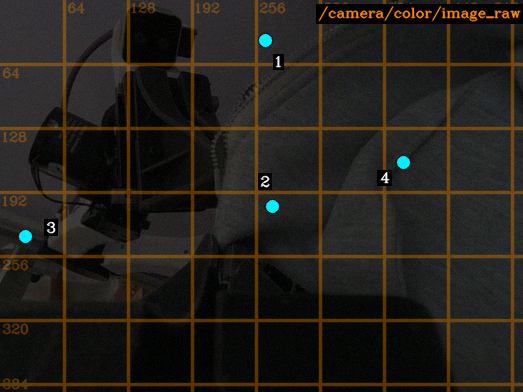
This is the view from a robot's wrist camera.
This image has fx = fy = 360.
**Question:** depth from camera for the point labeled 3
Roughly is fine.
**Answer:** 0.73 m.

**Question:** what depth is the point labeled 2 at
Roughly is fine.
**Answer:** 0.14 m.

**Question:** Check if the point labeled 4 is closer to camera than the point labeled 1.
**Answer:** Yes.

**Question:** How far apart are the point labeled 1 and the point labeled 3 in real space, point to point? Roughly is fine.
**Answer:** 0.65 m.

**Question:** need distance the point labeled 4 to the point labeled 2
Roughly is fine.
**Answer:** 0.05 m.

